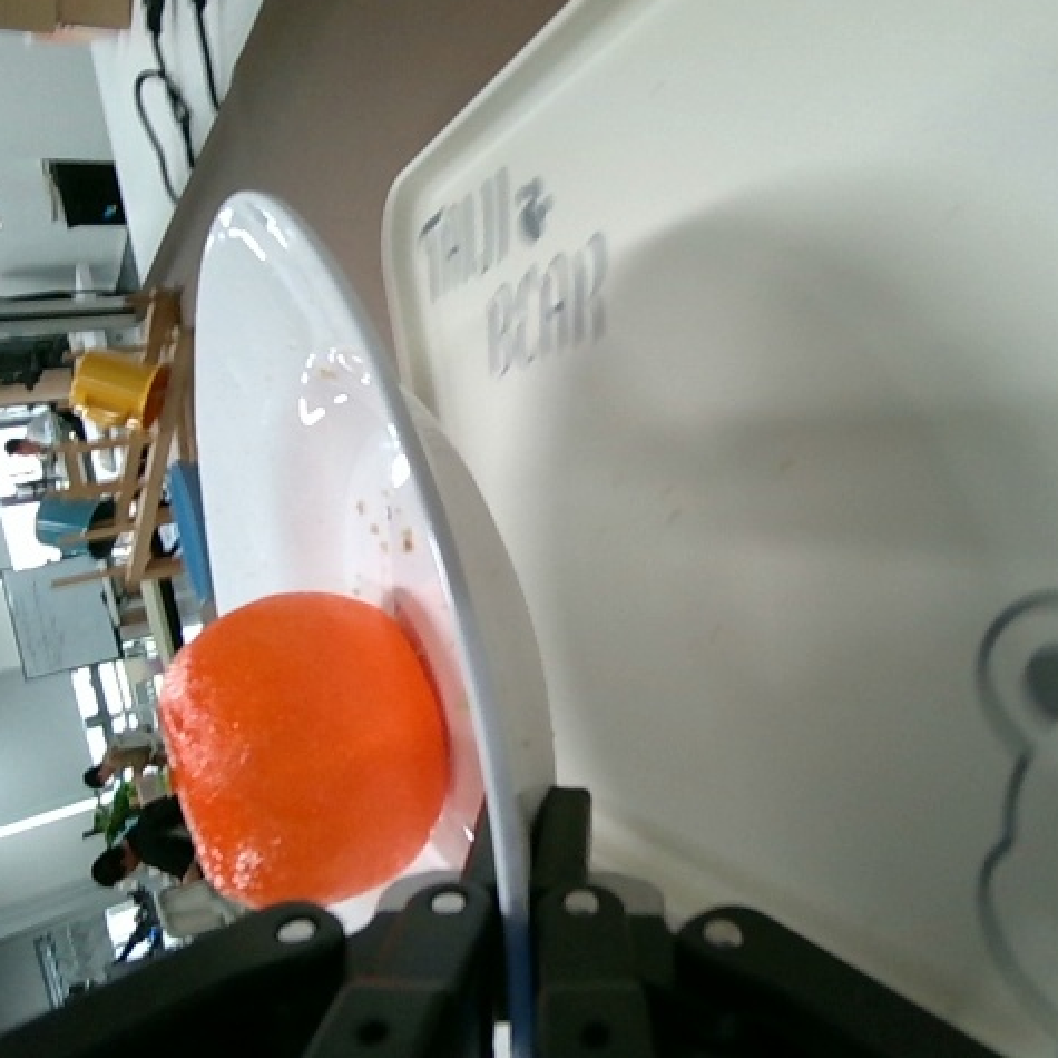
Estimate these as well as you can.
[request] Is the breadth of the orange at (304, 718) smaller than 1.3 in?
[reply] Nope.
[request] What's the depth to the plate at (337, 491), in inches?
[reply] About 9.0 in from the camera.
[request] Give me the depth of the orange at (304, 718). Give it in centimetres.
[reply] It's roughly 17.6 cm from the lens.
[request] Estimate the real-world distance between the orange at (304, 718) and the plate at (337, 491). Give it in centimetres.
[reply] Approximately 7.3 cm.
